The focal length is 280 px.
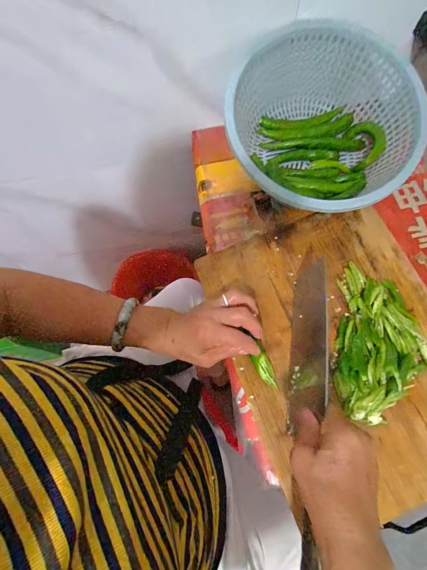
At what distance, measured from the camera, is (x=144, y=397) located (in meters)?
0.362

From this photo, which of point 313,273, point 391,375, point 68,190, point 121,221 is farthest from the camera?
point 121,221

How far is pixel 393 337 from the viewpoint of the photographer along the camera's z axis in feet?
1.155

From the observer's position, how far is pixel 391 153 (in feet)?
1.400

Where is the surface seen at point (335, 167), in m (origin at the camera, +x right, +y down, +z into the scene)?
(0.206, -0.194, 0.476)

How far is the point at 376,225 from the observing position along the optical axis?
42.9 cm

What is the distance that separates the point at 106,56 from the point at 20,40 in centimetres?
11.1

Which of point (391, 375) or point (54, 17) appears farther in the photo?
point (54, 17)

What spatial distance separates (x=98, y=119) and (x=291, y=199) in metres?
0.423

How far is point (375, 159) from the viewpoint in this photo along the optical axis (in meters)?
0.448

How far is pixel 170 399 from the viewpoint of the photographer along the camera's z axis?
0.389 meters

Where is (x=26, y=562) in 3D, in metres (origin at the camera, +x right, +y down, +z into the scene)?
(-0.105, 0.157, 0.155)

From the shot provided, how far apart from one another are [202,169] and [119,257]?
0.497 metres

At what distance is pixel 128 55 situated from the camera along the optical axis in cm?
47.1

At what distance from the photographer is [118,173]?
0.687 meters

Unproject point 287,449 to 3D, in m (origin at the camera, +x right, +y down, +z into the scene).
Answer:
(0.091, 0.202, 0.327)

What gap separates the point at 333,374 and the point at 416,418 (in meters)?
0.110

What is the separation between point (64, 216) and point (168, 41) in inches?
18.89

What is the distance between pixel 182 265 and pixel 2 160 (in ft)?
1.645

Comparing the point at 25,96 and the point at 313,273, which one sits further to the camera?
the point at 25,96

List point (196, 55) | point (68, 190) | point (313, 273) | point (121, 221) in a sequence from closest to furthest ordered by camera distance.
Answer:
point (313, 273)
point (196, 55)
point (68, 190)
point (121, 221)

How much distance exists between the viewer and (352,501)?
0.201 meters

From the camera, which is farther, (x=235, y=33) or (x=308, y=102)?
(x=308, y=102)
